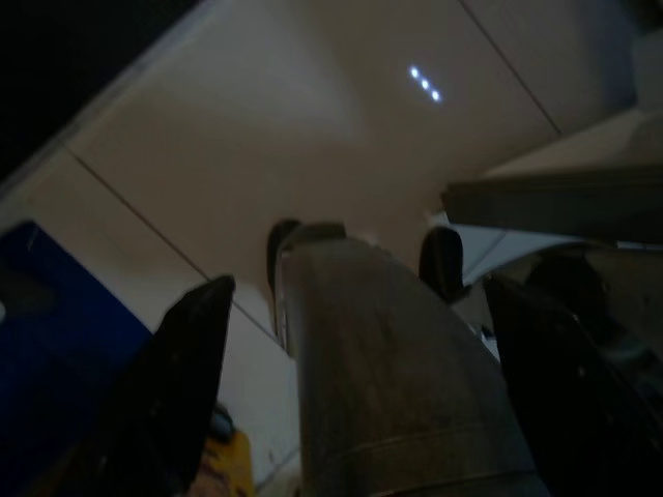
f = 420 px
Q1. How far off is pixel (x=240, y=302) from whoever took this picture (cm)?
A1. 57.6

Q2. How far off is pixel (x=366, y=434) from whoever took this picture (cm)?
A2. 10.8

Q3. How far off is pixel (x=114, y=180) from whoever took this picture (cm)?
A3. 52.8

